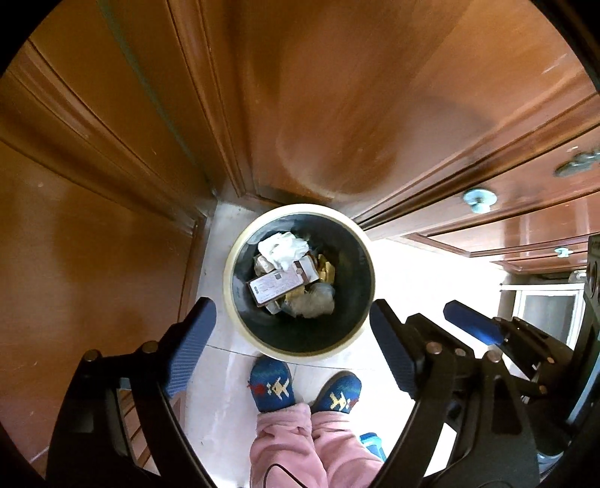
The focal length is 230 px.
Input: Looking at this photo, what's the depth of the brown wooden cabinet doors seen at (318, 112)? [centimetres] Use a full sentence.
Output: The z-distance from the camera to the brown wooden cabinet doors seen at (318, 112) is 14.9 centimetres.
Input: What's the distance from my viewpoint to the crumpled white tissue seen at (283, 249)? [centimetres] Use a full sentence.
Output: From the viewpoint of this photo, the crumpled white tissue seen at (283, 249) is 44.1 centimetres away.
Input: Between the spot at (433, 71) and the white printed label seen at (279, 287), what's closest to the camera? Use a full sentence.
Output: Comparing how far the spot at (433, 71) and the white printed label seen at (279, 287) are from the camera, the nearer is the spot at (433, 71).
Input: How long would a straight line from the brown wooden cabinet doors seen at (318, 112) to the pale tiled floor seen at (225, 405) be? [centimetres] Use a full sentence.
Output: As the crow flies, the brown wooden cabinet doors seen at (318, 112) to the pale tiled floor seen at (225, 405) is 65.0 centimetres.
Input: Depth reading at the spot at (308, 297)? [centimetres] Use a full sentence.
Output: The z-distance from the camera to the spot at (308, 297) is 46.1 centimetres.
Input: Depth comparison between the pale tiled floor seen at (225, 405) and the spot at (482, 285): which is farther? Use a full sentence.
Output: In this photo, of the pale tiled floor seen at (225, 405) and the spot at (482, 285), the more distant one is the spot at (482, 285).
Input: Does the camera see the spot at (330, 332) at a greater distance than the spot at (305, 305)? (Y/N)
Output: N.
